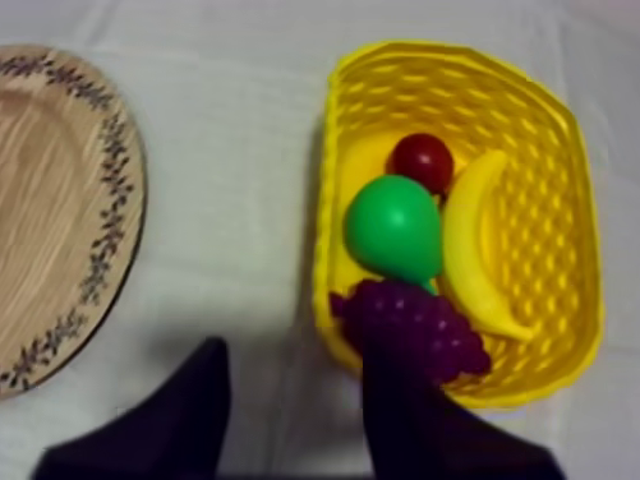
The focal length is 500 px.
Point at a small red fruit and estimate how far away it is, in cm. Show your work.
Location: (422, 160)
Edge pixels: (395, 145), (452, 176)
Size in pixels = √((452 - 395)² + (176 - 145)²) = 65 px
Physical size ≈ 4.6 cm
Distance = focal length · physical size / size in pixels = 500 · 4.6 / 65 = 35.4 cm
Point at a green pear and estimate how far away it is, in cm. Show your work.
Location: (392, 227)
Edge pixels: (346, 211), (441, 241)
Size in pixels = √((441 - 346)² + (241 - 211)²) = 100 px
Physical size ≈ 6.5 cm
Distance = focal length · physical size / size in pixels = 500 · 6.5 / 100 = 32.5 cm
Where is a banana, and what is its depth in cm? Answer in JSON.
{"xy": [463, 248], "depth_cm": 32.5}
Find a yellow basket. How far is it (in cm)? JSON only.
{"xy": [569, 192], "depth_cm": 30.4}
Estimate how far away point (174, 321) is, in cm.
32.2
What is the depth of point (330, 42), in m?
0.404
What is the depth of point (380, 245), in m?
0.309
